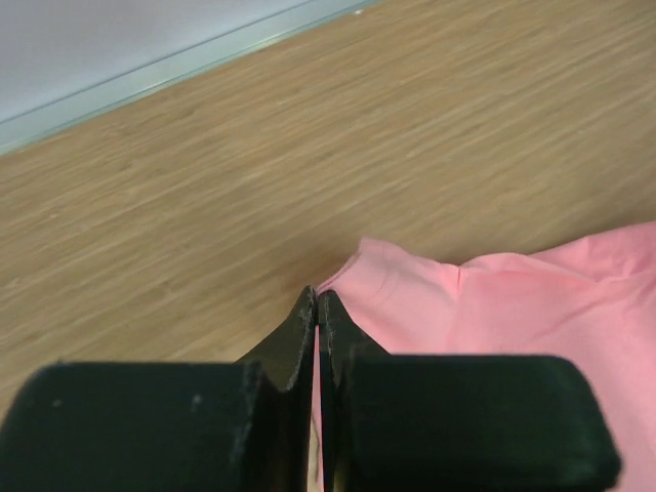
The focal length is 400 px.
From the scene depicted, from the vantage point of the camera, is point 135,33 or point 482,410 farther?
point 135,33

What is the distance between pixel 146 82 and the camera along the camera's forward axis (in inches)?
14.36

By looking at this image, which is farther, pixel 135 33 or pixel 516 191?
pixel 516 191

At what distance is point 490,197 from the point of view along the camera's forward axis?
38.3 cm

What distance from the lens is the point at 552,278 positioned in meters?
0.37

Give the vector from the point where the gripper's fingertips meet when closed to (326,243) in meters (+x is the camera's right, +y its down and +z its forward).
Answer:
(0.001, -0.022, 0.206)

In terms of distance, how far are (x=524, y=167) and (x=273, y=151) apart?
244 millimetres

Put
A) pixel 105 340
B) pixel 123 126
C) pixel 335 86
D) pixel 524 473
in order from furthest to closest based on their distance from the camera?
pixel 335 86 → pixel 123 126 → pixel 105 340 → pixel 524 473

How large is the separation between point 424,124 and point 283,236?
17.4cm

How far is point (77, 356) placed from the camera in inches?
12.43

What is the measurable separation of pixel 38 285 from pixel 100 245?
0.06 meters

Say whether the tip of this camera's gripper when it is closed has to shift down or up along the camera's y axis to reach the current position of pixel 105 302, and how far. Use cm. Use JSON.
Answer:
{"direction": "down", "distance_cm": 2.6}

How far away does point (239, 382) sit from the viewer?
3.3cm

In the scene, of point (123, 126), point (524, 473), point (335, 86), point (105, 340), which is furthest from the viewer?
point (335, 86)

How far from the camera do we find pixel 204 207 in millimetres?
347

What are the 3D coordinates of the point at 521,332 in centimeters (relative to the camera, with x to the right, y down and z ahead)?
(17.1, 7.5, 35.6)

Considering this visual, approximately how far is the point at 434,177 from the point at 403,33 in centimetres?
15.3

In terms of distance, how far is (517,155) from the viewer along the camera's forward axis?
0.39m

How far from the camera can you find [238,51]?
0.38m

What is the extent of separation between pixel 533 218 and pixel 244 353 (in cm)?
29.5

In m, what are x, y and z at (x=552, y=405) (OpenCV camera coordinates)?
(0.018, 0.012, 0.032)

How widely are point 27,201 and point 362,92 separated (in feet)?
1.01

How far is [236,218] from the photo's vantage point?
0.35m

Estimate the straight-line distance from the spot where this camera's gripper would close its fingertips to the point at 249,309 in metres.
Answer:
0.20

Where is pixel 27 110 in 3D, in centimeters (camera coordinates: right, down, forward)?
(-26.2, -12.0, 34.6)

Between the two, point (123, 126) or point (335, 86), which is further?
point (335, 86)

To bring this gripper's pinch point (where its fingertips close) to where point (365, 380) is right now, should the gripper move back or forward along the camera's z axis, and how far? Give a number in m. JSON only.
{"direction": "back", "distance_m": 0.115}
